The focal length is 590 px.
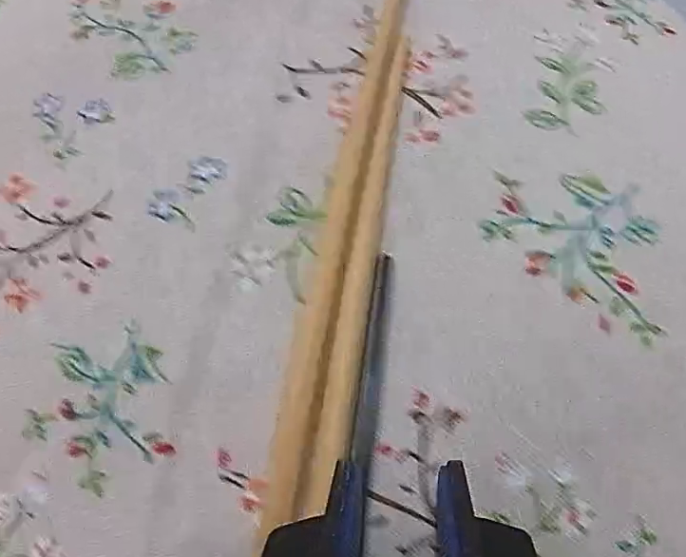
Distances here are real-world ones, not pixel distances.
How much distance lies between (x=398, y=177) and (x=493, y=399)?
62 millimetres

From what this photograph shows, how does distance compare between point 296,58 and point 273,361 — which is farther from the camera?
point 296,58

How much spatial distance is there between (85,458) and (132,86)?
0.358 feet

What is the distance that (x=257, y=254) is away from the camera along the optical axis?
14.7 cm

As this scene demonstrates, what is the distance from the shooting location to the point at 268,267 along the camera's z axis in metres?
0.14

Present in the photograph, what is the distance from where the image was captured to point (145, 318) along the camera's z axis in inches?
5.57

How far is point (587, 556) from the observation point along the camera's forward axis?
11.5cm

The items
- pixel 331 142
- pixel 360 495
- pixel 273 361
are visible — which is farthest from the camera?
pixel 331 142

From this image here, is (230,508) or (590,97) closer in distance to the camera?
(230,508)

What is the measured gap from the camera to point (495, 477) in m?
0.12

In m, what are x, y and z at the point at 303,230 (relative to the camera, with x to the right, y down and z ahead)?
(-0.010, -0.012, 0.148)

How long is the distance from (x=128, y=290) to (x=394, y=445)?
77mm

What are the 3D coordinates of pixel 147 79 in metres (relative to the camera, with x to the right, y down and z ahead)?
(-0.061, -0.062, 0.167)

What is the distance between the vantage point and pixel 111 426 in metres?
0.13

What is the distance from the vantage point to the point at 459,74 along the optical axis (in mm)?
165

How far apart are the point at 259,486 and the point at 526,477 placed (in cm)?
6.1

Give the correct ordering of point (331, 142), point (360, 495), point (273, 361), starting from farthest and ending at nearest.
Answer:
point (331, 142)
point (273, 361)
point (360, 495)

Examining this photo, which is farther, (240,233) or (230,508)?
(240,233)

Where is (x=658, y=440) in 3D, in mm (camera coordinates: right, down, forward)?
(76, 38, 122)

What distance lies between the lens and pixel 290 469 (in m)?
0.12

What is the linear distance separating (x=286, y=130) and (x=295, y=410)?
0.252 feet

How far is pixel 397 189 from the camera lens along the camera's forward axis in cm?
15.1

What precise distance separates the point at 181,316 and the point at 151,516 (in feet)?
0.16
